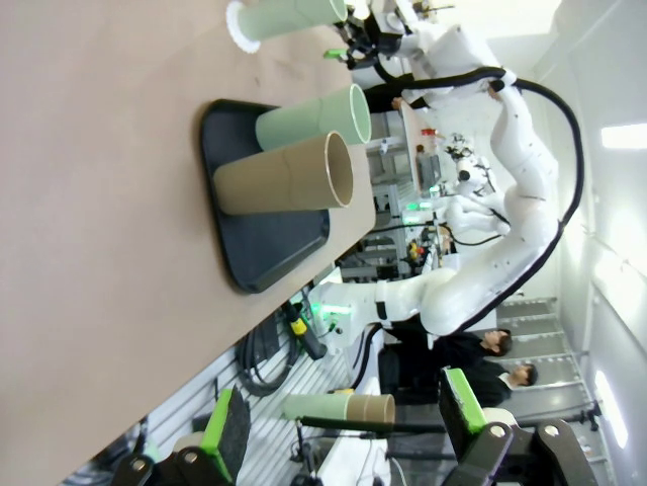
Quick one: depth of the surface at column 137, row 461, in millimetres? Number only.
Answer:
82
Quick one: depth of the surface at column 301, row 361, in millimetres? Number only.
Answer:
904
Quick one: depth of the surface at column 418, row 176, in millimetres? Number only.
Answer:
2322
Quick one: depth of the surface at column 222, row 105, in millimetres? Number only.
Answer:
450
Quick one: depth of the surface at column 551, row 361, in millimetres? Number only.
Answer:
3599
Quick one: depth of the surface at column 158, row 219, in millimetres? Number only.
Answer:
355
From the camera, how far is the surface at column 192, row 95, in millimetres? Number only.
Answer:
407
